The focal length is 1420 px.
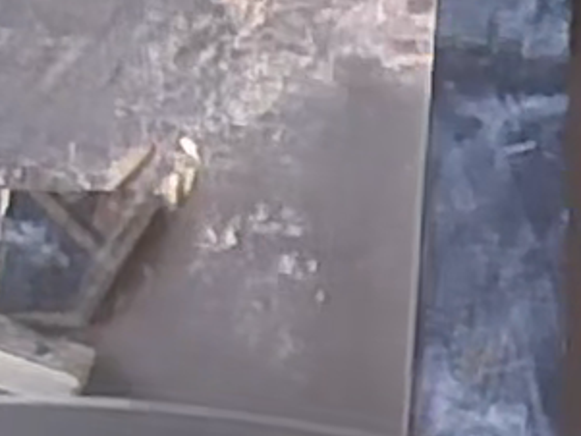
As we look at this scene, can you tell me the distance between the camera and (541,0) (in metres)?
0.476

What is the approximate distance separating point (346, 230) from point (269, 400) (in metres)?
0.067

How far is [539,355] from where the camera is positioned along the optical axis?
426mm

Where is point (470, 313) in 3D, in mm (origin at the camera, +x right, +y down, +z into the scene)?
(55, 29, 434)

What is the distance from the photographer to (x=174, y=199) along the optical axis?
515 mm

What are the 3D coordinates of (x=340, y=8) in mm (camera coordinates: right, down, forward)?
(19, -81, 546)

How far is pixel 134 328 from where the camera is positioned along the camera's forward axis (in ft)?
1.621

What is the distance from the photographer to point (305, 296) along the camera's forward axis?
499 millimetres

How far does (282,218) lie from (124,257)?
0.186 feet

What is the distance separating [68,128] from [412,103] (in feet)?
0.415

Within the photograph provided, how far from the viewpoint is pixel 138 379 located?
0.486 m

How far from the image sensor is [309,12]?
1.791 ft

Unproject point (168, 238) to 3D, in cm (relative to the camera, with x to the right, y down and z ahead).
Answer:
(-4.3, 0.7, 50.9)

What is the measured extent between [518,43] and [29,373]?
0.192 m

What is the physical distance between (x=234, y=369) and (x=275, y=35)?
0.435 ft

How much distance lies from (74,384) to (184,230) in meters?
0.072

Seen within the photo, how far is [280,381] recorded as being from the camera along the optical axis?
0.487m

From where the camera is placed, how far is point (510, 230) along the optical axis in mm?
441
